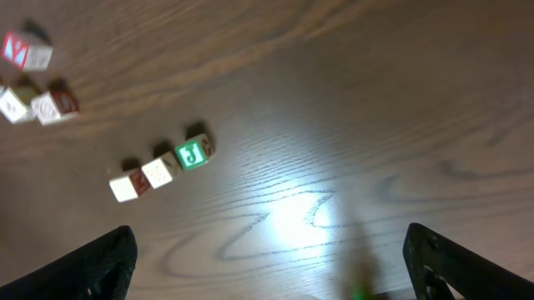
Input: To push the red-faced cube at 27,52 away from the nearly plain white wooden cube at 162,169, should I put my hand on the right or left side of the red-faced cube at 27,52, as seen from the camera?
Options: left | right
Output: right
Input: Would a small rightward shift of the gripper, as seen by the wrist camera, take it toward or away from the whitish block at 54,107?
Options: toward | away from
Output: away from
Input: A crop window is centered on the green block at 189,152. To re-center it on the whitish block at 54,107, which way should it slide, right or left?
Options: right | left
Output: left
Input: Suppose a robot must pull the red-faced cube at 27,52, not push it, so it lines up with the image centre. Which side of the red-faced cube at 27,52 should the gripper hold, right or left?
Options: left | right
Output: right
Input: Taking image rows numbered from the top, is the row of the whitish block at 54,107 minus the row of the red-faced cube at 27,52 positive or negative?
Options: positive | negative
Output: positive
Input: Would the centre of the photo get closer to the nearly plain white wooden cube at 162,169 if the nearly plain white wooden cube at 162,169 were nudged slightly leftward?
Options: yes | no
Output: no
